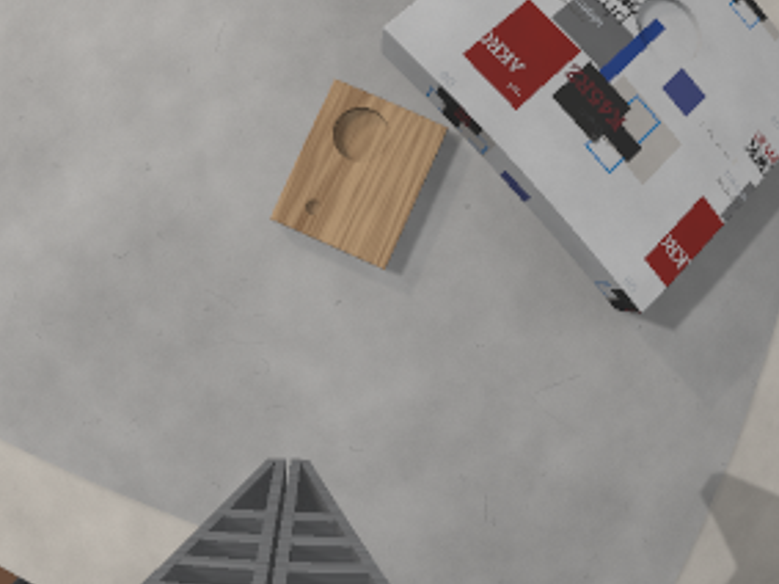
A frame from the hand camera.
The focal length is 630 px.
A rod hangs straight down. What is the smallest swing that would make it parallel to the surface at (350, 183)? 90 degrees
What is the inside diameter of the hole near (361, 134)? 0.03 m
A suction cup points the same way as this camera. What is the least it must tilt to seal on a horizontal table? 3 degrees
